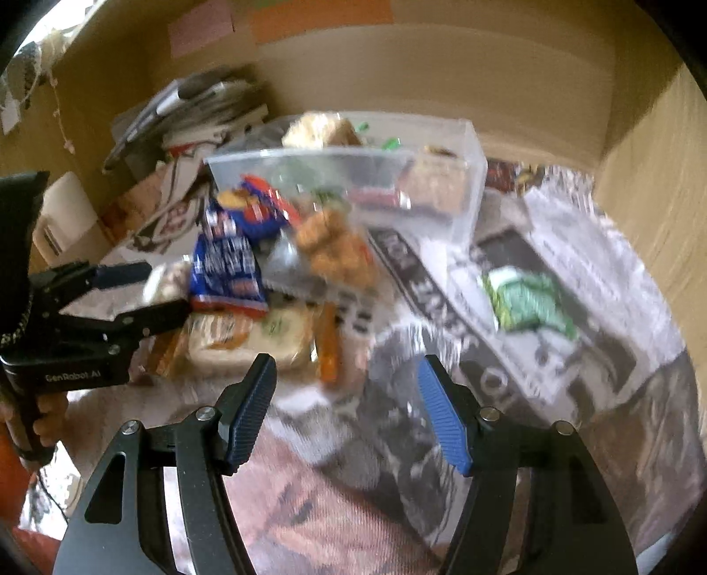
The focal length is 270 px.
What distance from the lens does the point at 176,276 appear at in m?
0.183

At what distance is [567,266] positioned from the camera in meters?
0.183

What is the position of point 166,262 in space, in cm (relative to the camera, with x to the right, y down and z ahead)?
(-18.2, -3.0, 23.1)

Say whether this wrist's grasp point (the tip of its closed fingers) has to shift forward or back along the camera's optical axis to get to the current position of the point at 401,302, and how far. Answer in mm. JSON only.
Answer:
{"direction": "forward", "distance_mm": 44}

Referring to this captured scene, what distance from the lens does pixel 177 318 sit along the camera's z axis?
144 millimetres

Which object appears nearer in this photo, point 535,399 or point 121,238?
point 535,399

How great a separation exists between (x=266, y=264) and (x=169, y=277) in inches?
4.00

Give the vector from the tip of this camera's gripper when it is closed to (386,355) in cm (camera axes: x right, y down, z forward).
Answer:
(2.1, -0.2, 1.8)

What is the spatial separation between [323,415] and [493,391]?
8.8 centimetres

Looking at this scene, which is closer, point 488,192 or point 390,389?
point 390,389

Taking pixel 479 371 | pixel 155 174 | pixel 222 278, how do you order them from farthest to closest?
pixel 155 174, pixel 222 278, pixel 479 371

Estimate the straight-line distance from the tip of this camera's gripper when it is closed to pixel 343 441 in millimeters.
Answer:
36

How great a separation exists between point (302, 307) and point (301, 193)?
75 millimetres

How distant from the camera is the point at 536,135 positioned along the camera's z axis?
0.259 metres

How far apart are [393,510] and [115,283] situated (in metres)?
0.244

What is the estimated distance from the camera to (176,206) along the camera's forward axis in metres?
0.300

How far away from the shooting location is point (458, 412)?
73mm

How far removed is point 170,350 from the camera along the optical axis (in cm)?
14.1

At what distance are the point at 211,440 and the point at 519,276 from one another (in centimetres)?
18.1

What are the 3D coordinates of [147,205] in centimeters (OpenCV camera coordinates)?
(-30.6, -13.4, 32.2)

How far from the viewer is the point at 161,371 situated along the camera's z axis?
135 millimetres

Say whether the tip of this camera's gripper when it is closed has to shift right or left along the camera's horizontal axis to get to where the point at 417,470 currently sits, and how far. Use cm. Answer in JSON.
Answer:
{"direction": "right", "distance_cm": 3.1}

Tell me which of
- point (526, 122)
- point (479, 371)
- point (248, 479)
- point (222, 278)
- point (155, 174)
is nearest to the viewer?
point (248, 479)

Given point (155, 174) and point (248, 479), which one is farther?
point (155, 174)

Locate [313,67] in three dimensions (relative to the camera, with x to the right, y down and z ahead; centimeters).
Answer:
(-4.6, -31.8, 28.5)

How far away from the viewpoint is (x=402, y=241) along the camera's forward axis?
0.216 meters

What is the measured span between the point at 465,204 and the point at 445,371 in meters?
0.137
